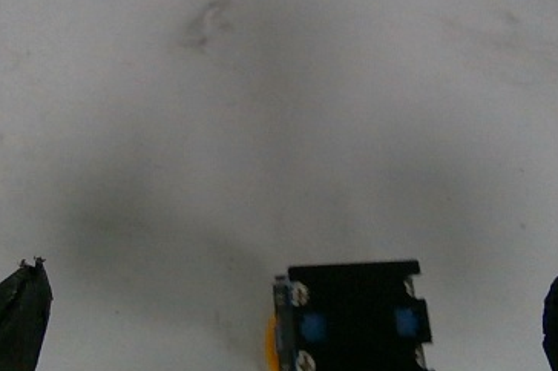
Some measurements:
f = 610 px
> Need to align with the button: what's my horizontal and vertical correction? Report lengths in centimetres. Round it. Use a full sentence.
Centering the claw on the button means moving it 2 centimeters right and 4 centimeters down.
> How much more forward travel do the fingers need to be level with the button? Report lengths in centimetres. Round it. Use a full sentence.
The fingertips would draw level with the button after a forward move of 2 centimeters.
